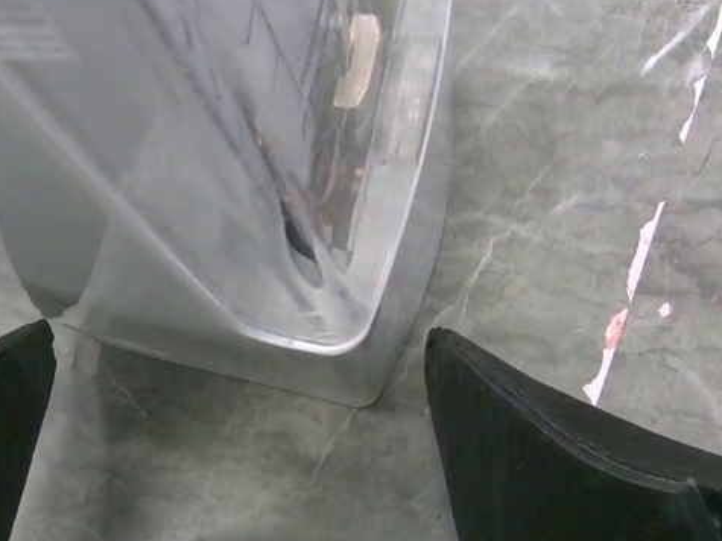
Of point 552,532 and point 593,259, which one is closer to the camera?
point 552,532

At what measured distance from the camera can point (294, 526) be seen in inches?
5.96

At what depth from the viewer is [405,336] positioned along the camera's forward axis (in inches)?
6.28

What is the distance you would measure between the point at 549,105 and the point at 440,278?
5.2 cm

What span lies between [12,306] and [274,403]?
72mm

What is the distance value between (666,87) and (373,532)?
12.8 centimetres

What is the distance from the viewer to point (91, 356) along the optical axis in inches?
6.18

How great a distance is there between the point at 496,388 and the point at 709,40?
0.391 ft

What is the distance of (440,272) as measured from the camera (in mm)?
163

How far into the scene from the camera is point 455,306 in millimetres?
162

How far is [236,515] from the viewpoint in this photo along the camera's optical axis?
151mm

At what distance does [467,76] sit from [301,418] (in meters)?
0.095

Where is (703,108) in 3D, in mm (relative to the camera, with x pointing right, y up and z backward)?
(82, 39, -172)

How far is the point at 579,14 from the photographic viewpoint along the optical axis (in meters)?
0.177

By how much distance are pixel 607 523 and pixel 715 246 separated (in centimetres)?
11.0

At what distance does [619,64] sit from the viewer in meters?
0.174

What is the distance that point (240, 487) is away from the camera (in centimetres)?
15.2

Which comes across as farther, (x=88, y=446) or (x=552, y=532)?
(x=88, y=446)

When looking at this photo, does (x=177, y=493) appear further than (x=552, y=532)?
Yes

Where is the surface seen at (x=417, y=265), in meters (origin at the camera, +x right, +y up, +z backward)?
(0.013, 0.001, -0.160)

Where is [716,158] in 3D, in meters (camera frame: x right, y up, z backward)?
(0.084, 0.027, -0.170)
